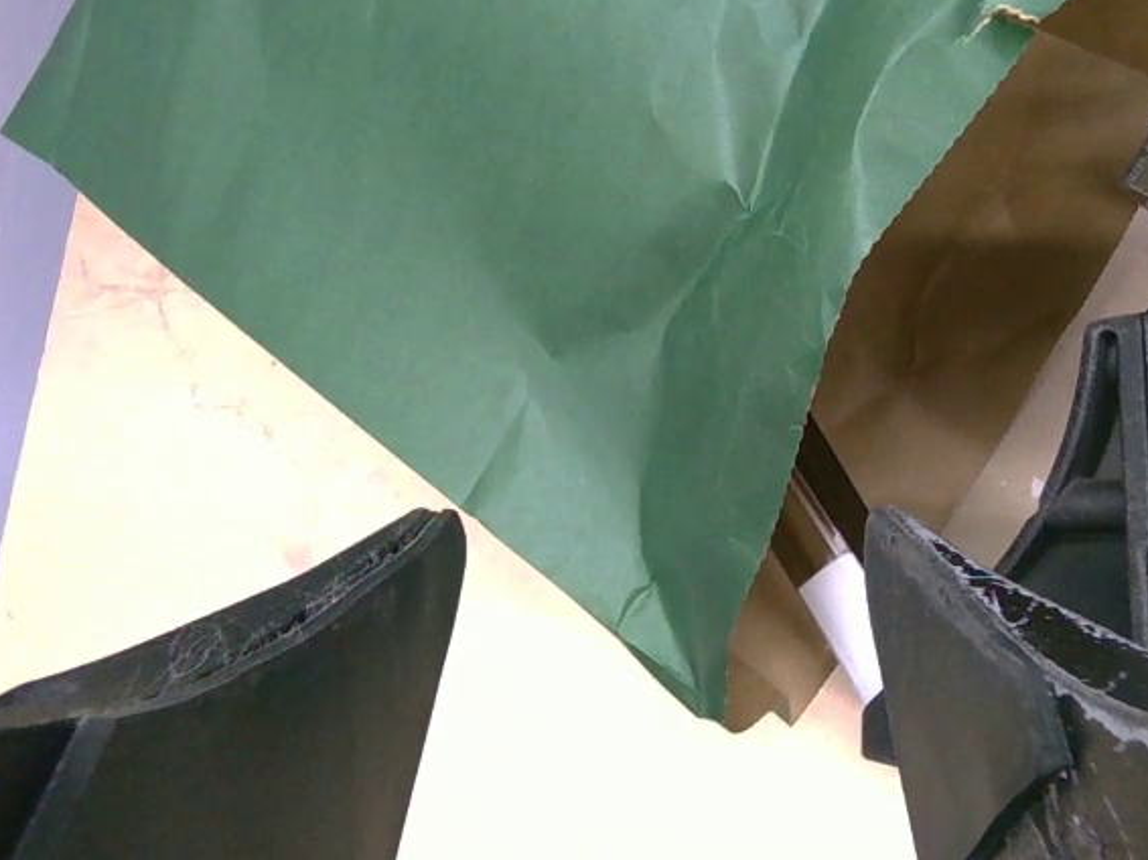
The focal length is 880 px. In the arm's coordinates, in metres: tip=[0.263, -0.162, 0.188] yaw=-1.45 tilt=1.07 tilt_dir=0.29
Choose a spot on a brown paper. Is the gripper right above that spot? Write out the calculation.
Brown paper: pixel (986, 260)
Going straight down, the gripper lands at: (720, 531)
Gap right in the picture ≈ 0.063 m
Gap up in the picture ≈ 0.100 m
Picture right, in the arm's axes = (cos(yaw), sin(yaw)) = (cos(-1.45), sin(-1.45)) = (0.121, -0.993)
Picture up, in the arm's axes = (-sin(yaw), cos(yaw)) = (0.993, 0.121)
Move = gap right × picture right + gap up × picture up = 0.063 × (0.121, -0.993) + 0.100 × (0.993, 0.121) = (0.107, -0.050) m
Goal = tip + move = (0.263, -0.162) + (0.107, -0.050) = (0.370, -0.212) m
Distance to move = √(0.107² + (-0.050)²) = 0.118 m
Lined up (within 0.02 m)? 0.118 ≥ 0.02, so no
